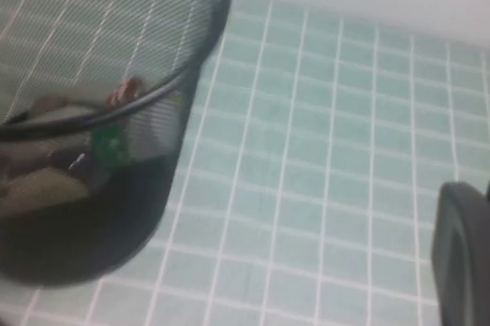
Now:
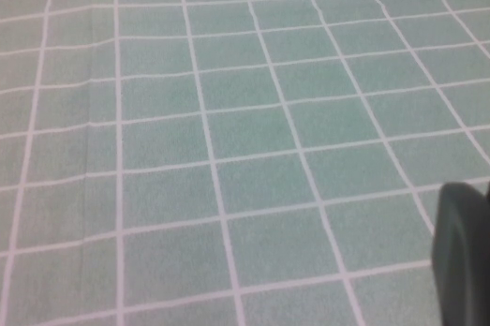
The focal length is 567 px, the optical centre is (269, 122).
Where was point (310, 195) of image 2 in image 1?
out of view
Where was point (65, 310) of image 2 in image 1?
out of view
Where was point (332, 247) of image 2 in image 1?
out of view
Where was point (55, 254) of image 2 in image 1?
out of view
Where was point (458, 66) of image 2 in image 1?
out of view
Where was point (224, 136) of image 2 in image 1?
out of view
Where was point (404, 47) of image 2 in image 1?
out of view
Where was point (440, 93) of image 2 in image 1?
out of view
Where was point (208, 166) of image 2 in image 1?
out of view
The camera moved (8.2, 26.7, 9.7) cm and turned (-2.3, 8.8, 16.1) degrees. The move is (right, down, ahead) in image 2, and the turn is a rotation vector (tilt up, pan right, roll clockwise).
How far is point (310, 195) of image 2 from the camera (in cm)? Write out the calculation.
Match in image 1: out of view, so can't triangulate
Estimated depth ≈ 31.3 cm
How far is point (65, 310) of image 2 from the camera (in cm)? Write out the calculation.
Match in image 1: out of view, so can't triangulate
Estimated depth ≈ 25.7 cm
